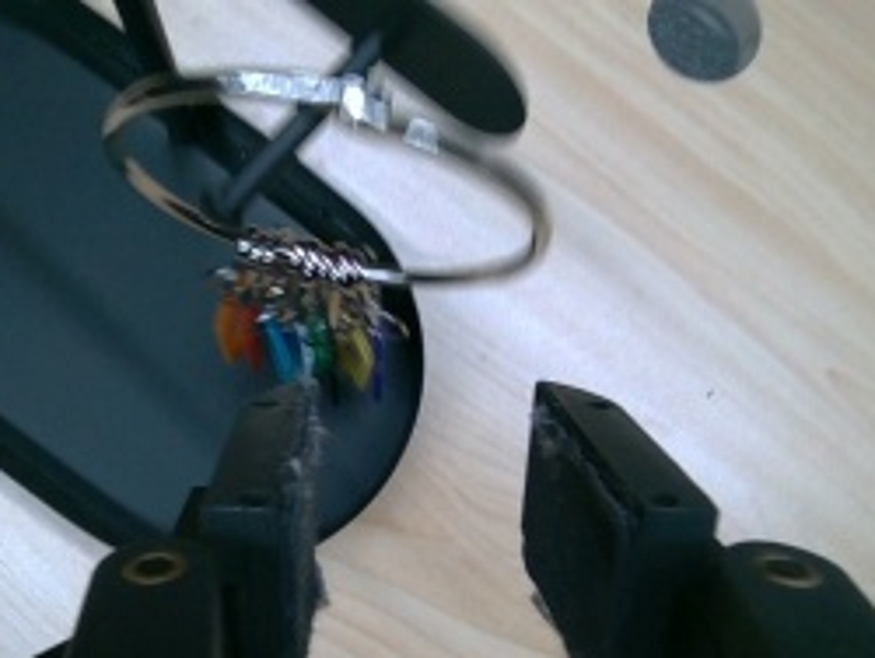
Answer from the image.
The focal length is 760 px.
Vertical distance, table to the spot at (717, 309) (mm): 0
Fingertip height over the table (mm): 193
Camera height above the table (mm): 305
